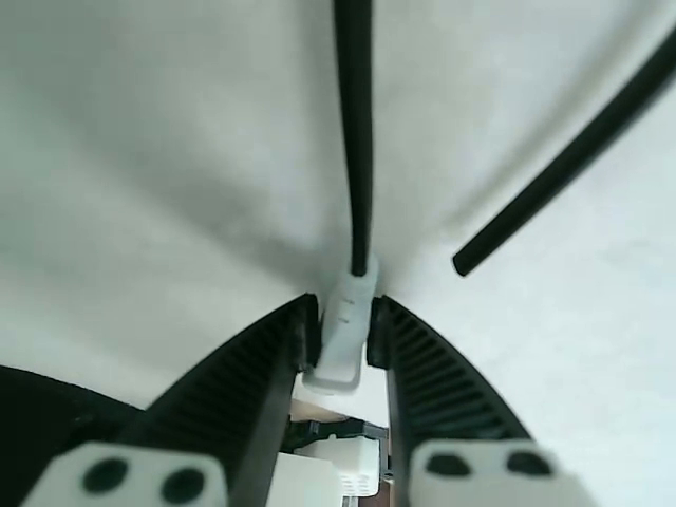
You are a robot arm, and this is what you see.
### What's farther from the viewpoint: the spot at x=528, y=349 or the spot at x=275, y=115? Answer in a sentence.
Comparing the spot at x=528, y=349 with the spot at x=275, y=115, the object at greater depth is the spot at x=528, y=349.

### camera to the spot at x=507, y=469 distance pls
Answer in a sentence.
Measured from the camera, the spot at x=507, y=469 is 7.4 centimetres away.

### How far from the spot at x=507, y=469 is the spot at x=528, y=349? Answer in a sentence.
The estimated distance from the spot at x=507, y=469 to the spot at x=528, y=349 is 6.8 centimetres.

